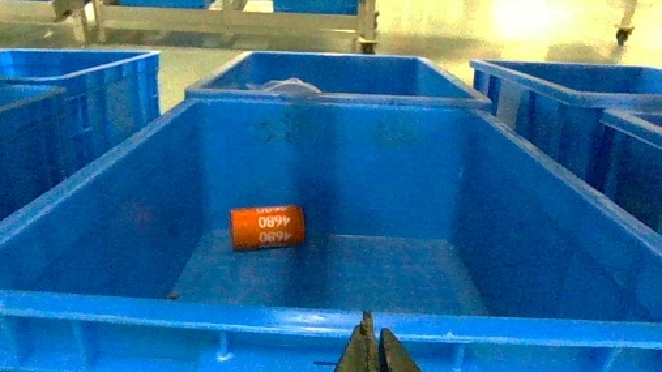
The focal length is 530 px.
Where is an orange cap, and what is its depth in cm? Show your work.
Location: (257, 227)
Endpoints: (230, 230), (303, 224)
Span in pixels = sqrt((303 - 230)^2 + (230 - 224)^2) = 73 px
True span: about 8.1 cm
Depth = focal length * true span / span in pixels = 530 * 8.1 / 73 = 58.8 cm
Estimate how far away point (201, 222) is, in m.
0.604
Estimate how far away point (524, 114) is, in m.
0.762
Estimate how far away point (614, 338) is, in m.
0.179
